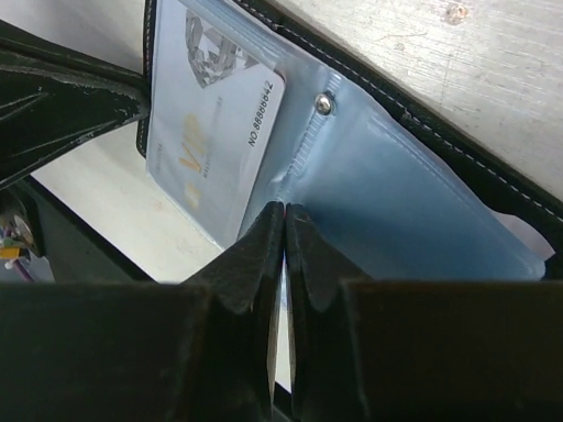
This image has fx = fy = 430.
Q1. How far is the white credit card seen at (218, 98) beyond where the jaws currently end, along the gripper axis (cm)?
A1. Approx. 2.4 centimeters.

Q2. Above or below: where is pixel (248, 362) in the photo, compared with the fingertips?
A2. Below.

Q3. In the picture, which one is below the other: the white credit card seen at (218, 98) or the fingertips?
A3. The fingertips.

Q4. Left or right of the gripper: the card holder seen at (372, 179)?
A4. Right.

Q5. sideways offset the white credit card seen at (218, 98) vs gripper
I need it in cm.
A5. Left by 2.1 centimeters.

